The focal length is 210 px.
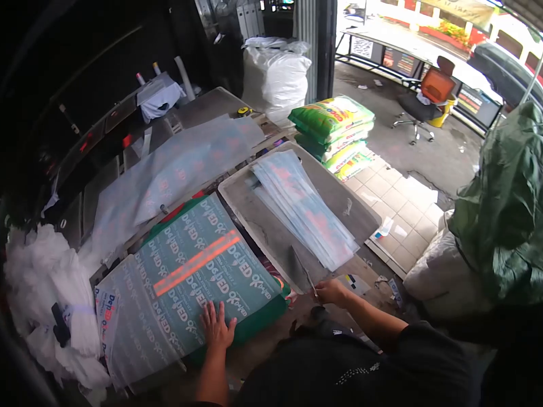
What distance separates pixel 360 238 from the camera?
666 mm

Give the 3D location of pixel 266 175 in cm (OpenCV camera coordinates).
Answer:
(-1.9, -10.9, 82.8)

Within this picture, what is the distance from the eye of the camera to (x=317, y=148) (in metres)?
1.49

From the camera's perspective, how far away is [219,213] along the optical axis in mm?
804

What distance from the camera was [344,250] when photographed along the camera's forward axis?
0.64m

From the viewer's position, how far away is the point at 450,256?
70.2 centimetres

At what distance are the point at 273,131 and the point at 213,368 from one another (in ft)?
3.37

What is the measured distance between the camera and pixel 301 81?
1656 millimetres

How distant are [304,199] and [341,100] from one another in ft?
4.09

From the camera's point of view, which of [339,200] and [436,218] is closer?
[339,200]

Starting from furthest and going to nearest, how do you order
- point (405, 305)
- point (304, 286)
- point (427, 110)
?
1. point (427, 110)
2. point (405, 305)
3. point (304, 286)

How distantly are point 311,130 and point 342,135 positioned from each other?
254 mm

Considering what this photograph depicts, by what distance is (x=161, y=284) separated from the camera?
0.69 meters

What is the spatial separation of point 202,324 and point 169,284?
210mm

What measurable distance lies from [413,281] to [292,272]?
0.97m

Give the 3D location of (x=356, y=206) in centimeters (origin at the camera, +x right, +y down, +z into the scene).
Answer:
(31.6, 1.1, 73.2)

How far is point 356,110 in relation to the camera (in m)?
1.43

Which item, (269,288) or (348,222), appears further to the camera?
(348,222)

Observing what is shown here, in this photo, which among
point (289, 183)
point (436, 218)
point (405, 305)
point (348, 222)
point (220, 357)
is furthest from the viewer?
point (436, 218)

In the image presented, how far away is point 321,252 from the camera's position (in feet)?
2.17

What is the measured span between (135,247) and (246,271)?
0.57 metres

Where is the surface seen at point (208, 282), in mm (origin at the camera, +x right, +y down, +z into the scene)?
(-227, 273, 669)

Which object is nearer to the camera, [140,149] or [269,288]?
[269,288]
